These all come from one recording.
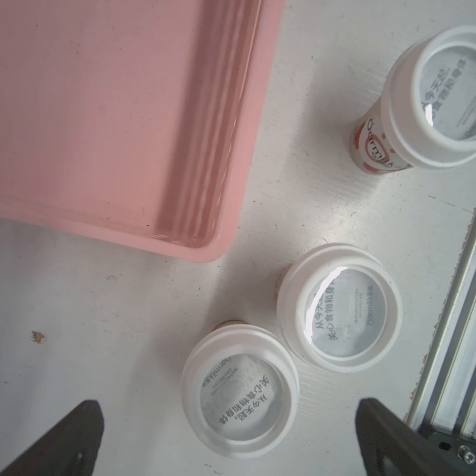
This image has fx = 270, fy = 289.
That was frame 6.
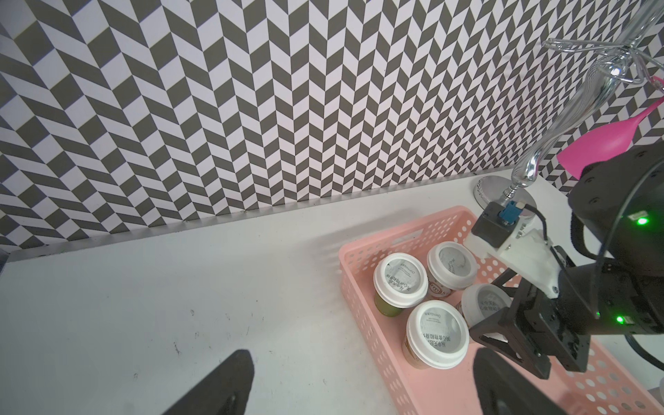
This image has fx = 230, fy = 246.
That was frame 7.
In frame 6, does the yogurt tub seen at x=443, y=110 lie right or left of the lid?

right

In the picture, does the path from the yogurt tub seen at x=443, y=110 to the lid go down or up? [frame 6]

down

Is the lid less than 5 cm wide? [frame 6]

no

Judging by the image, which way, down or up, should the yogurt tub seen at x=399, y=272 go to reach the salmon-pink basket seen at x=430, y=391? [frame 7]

down

